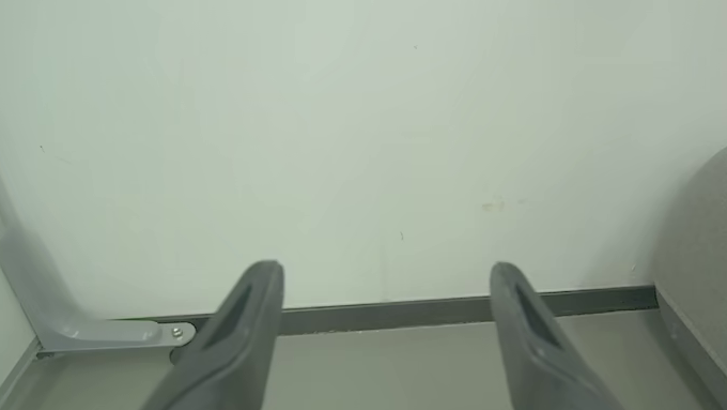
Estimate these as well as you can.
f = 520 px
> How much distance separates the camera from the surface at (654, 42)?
62.1 centimeters
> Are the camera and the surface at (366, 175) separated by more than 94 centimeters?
no
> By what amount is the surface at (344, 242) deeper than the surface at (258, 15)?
14.1 centimeters
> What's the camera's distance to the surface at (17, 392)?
64.6 centimeters
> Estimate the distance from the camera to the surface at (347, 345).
77.8 centimeters
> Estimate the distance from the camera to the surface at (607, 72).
63.6 centimeters
